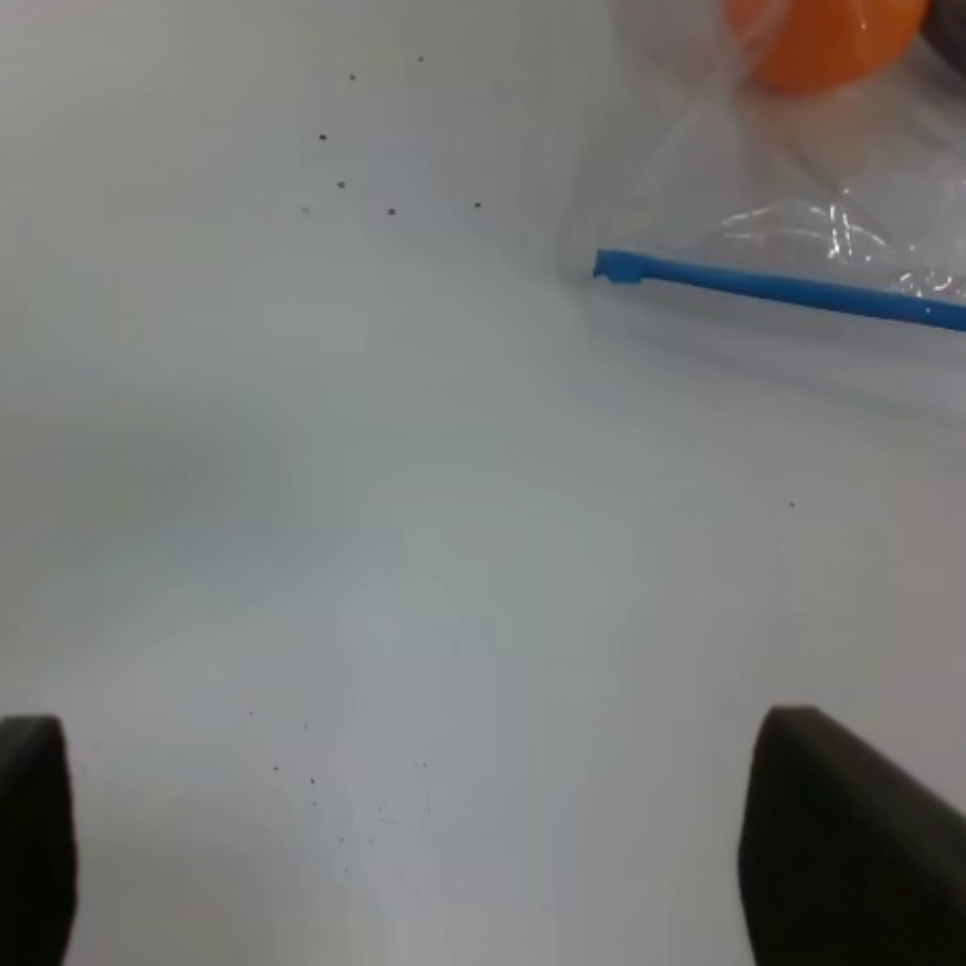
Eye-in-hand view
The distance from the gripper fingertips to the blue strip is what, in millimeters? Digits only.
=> 376
